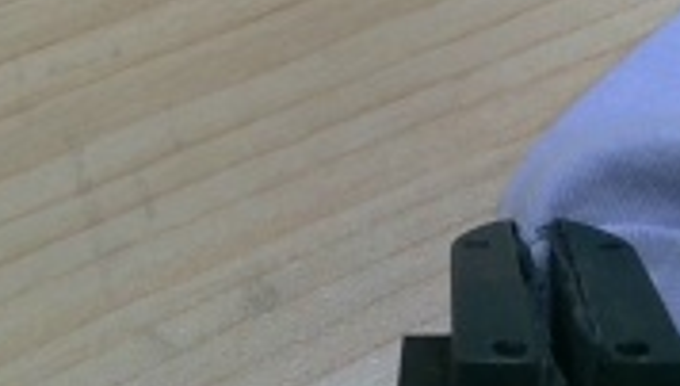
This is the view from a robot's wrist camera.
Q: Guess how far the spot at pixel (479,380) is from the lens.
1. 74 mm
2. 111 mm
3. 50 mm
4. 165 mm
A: 1. 74 mm
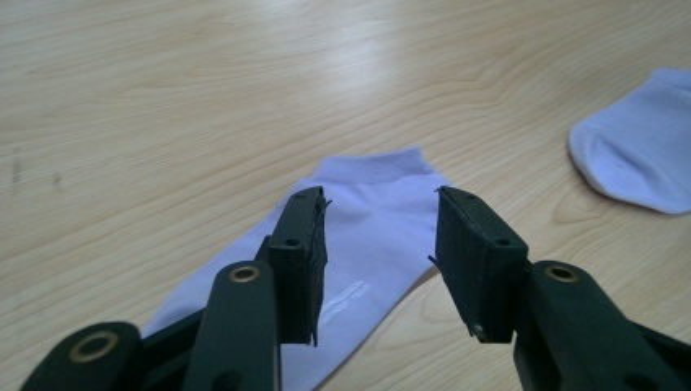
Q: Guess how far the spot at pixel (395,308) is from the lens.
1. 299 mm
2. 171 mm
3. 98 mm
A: 2. 171 mm
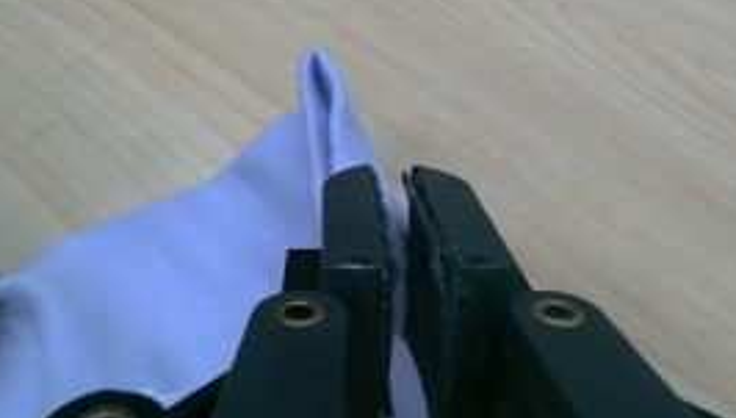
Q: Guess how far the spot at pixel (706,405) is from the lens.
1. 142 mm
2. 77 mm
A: 1. 142 mm
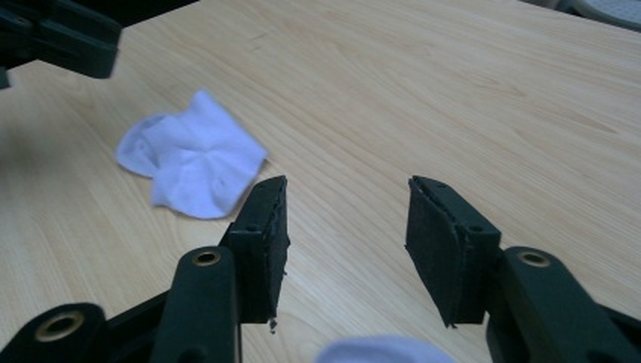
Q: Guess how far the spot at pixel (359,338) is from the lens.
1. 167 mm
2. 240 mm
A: 1. 167 mm
